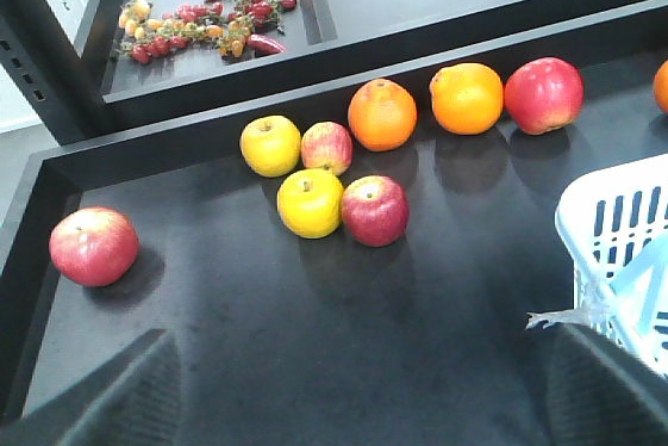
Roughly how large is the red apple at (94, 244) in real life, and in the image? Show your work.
Physical span ≈ 9.0 cm
Opposite edges: (66, 217), (123, 273)
Apparent span = sqrt((123 - 66)^2 + (273 - 217)^2) = 80 px
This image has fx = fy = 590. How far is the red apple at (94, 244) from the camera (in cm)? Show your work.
Depth = focal length * physical span / apparent span = 590 * 9.0 / 80 = 66.4 cm
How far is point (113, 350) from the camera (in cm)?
64.3
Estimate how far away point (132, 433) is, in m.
0.097
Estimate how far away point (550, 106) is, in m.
0.708
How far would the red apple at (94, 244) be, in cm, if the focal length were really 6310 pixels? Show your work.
Depth = focal length * physical span / apparent span = 6310 * 9.0 / 80 = 709.9 cm
